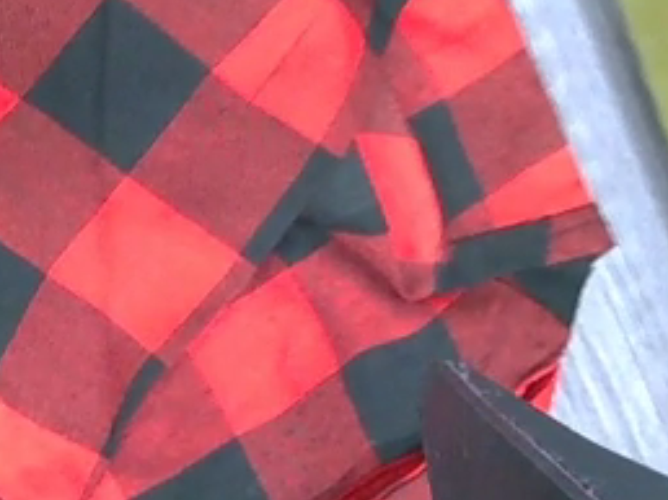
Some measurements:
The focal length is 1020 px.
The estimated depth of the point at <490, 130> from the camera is 34.3 cm.
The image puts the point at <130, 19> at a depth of 27.2 cm.
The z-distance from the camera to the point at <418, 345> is 33.2 cm.
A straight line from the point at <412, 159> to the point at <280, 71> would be 5.6 cm long.
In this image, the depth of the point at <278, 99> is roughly 29.2 cm.
